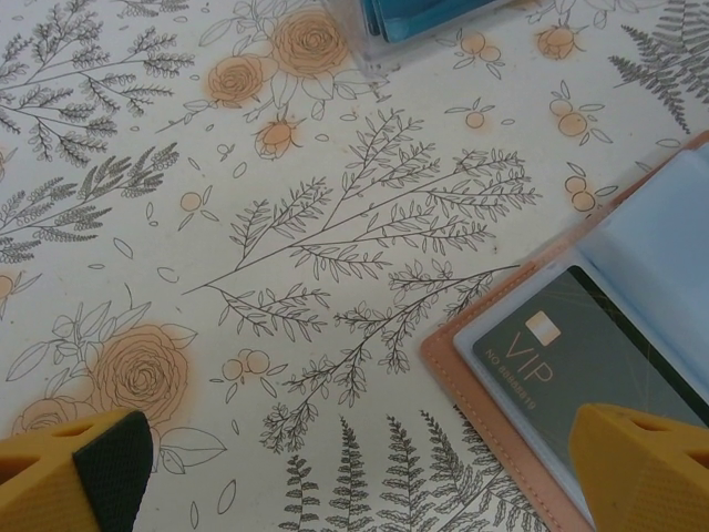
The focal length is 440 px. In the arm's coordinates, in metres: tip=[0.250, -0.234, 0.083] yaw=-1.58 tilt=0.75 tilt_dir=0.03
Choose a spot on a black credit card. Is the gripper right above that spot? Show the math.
Black credit card: pixel (567, 351)
Where the gripper would land: (366, 417)
Offset right in the picture ≈ 0.075 m
Offset up in the picture ≈ 0.023 m
Picture right, in the arm's axes = (cos(yaw), sin(yaw)) = (cos(-1.58), sin(-1.58)) = (-0.009, -1.000)
Picture up, in the arm's axes = (-sin(yaw), cos(yaw)) = (1.000, -0.009)
Move = offset right × picture right + offset up × picture up = 0.075 × (-0.009, -1.000) + 0.023 × (1.000, -0.009) = (0.022, -0.075) m
New position = tip + move = (0.250, -0.234) + (0.022, -0.075) = (0.272, -0.309) m
Distance to move = √(0.022² + (-0.075)²) = 0.078 m
Lined up (within 0.02 m)? 0.078 ≥ 0.02, so no
